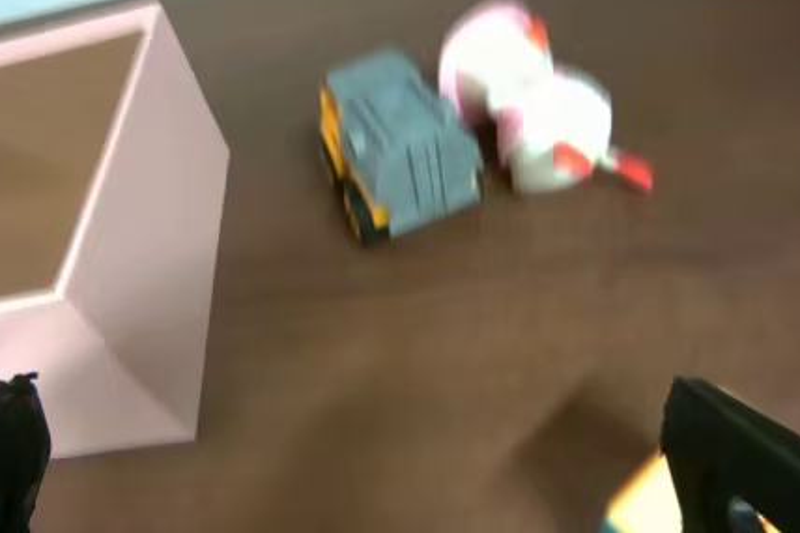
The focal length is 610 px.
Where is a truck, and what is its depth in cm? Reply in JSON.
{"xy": [400, 150], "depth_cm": 24.8}
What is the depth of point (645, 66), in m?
0.353
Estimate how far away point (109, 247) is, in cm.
21.3
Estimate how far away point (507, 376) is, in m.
0.239
